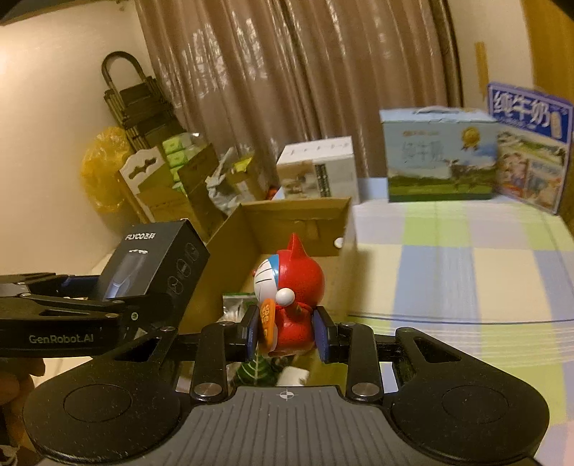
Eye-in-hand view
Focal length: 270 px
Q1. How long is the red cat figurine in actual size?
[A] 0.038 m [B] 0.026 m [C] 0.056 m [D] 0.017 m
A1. [C] 0.056 m

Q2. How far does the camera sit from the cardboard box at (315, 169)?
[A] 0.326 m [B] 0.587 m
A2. [B] 0.587 m

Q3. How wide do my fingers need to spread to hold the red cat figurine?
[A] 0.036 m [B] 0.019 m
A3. [A] 0.036 m

